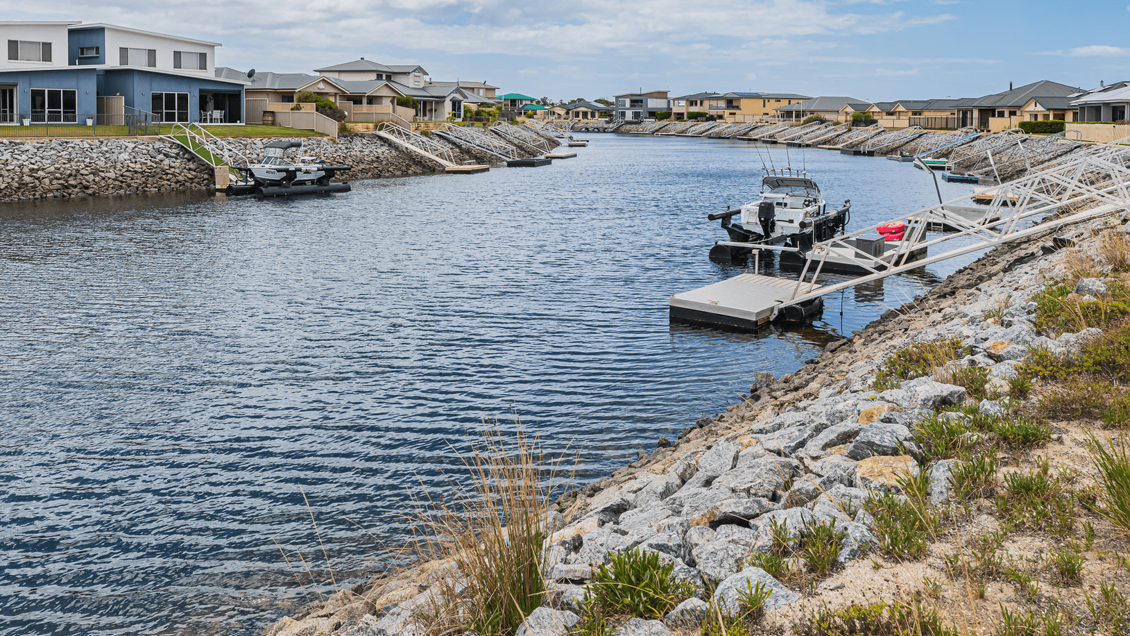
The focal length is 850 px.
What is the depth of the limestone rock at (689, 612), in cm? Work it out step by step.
Opposite edges: (671, 626), (706, 601)
Real size: about 28.7 cm
Size in pixels = sqrt((706 - 671)^2 + (626 - 601)^2) = 43 px
Distance from the camera = focal length * real size / size in pixels = 850 * 28.7 / 43 = 567.3 cm
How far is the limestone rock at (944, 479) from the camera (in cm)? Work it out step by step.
Opposite edges: (945, 459), (939, 503)
Real size: about 36.9 cm
Size in pixels = sqrt((945 - 939)^2 + (503 - 459)^2) = 44 px
Distance from the camera = focal length * real size / size in pixels = 850 * 36.9 / 44 = 712.8 cm
